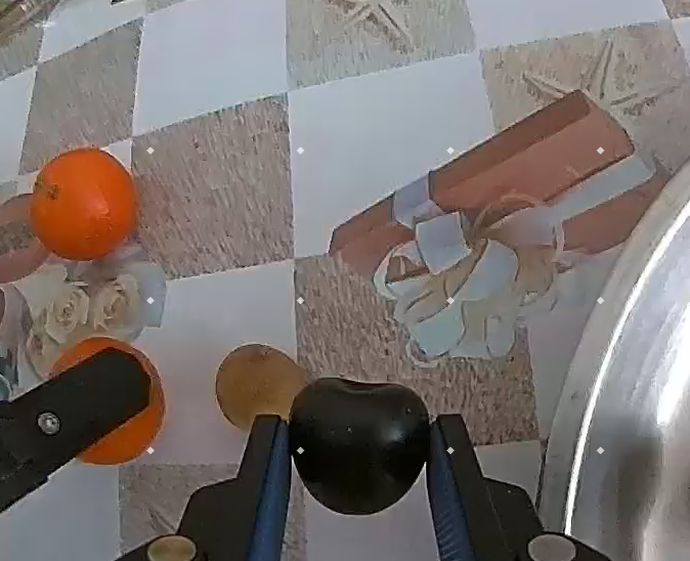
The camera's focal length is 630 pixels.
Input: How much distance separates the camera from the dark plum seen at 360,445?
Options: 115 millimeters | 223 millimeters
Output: 115 millimeters
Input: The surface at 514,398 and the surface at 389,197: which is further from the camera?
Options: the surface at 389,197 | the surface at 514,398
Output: the surface at 389,197
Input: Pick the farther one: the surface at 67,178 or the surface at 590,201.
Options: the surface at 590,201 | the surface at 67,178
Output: the surface at 67,178
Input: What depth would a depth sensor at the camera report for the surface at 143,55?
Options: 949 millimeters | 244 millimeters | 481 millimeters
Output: 244 millimeters
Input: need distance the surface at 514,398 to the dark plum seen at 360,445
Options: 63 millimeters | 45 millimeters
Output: 63 millimeters
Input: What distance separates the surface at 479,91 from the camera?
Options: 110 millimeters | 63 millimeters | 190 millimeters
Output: 190 millimeters
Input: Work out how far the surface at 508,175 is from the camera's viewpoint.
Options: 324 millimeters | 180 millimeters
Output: 180 millimeters
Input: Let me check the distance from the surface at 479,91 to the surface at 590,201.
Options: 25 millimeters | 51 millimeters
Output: 51 millimeters
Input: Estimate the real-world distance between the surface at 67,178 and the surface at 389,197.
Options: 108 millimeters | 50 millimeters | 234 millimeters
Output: 108 millimeters
